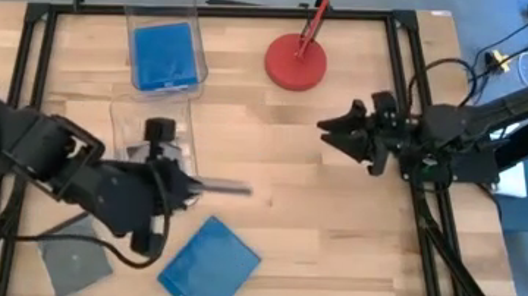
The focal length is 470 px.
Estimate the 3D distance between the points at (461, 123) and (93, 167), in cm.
58.2
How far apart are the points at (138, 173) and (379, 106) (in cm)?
43.8
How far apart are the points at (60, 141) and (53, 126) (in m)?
0.018
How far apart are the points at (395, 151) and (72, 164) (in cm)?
57.4
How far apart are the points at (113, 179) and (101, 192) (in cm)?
1.8
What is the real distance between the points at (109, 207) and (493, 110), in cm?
69.8
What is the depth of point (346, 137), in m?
0.812
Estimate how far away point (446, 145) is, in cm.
84.0
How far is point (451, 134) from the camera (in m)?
0.743
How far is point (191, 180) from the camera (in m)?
0.662
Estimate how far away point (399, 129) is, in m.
0.811
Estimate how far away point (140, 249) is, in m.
0.605
